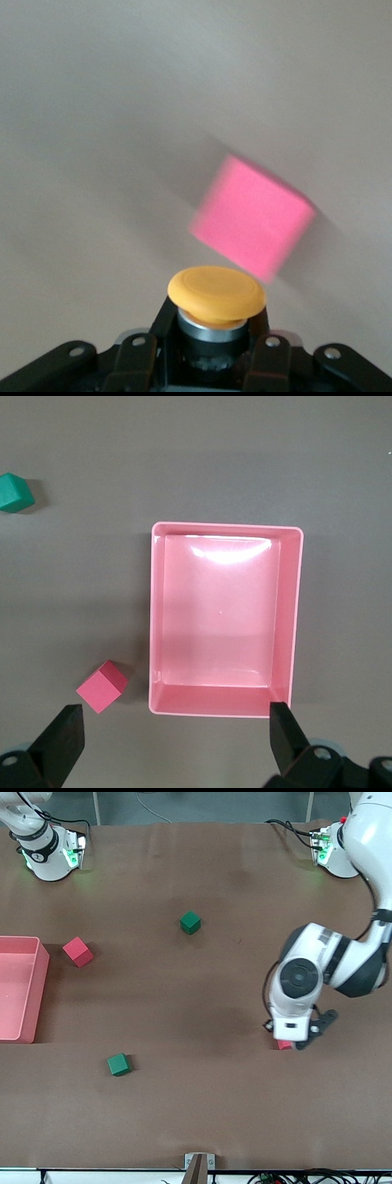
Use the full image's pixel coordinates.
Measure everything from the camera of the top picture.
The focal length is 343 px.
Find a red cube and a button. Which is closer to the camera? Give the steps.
Red cube: pixel (252, 216), depth ≈ 21.9 cm
Button: pixel (216, 294), depth ≈ 12.9 cm
Depths: 12.9 < 21.9
Answer: button
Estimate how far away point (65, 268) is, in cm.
31.6
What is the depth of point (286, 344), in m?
0.117
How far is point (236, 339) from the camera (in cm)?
12.8
